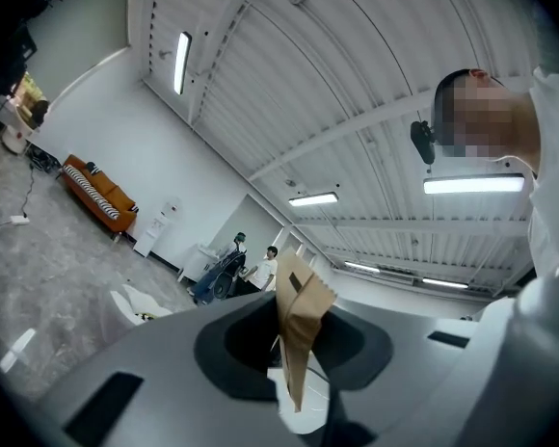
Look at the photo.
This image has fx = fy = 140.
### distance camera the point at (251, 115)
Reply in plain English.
It's 2.01 m away.

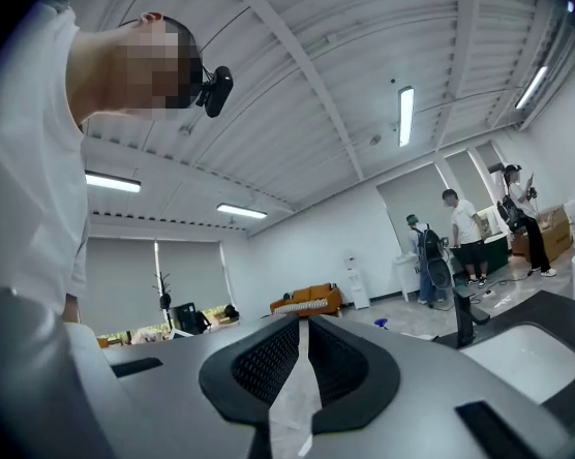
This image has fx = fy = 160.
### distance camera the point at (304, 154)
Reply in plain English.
It's 2.42 m away.

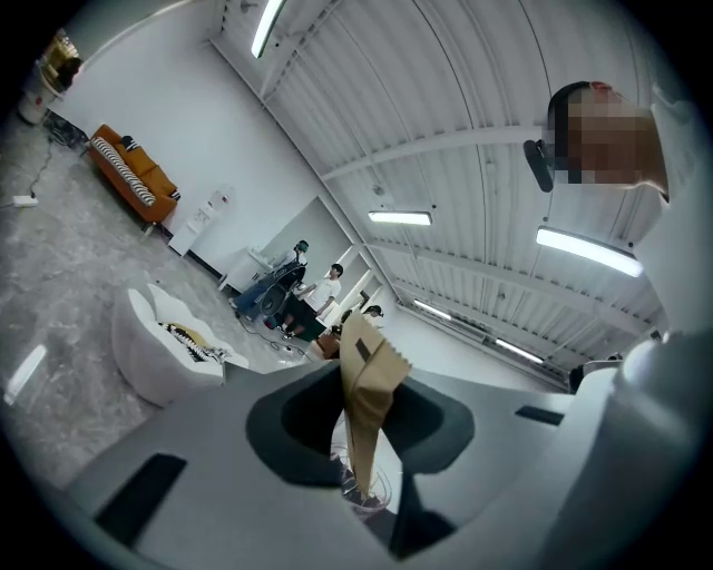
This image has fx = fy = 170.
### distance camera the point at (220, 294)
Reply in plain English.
It's 2.05 m away.

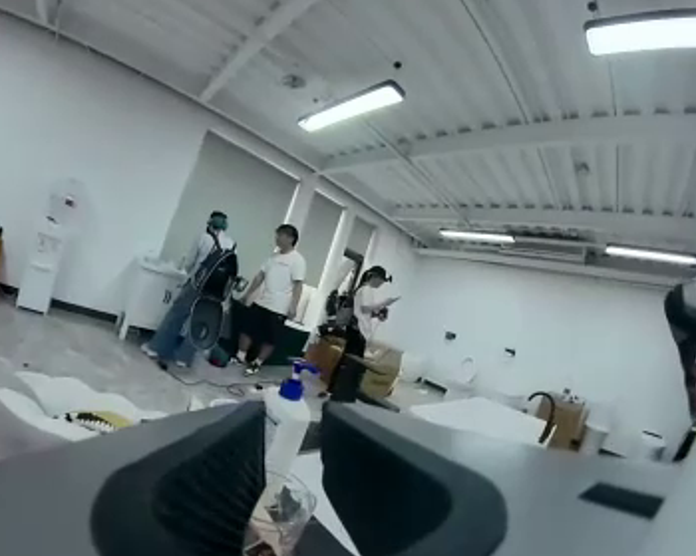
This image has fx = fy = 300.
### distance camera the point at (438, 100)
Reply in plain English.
It's 2.37 m away.

